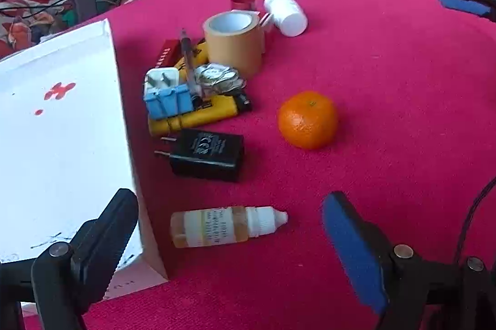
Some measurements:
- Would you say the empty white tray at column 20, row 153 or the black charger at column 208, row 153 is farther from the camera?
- The empty white tray.
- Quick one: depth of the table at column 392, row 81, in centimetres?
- Roughly 22.9 cm.
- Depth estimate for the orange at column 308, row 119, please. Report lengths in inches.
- Roughly 6.7 in.
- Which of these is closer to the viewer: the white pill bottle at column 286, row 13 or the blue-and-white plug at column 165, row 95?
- The blue-and-white plug.
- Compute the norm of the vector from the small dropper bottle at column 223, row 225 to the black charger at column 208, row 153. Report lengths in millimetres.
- Roughly 48 mm.
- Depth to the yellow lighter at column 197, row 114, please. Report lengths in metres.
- Roughly 0.206 m.
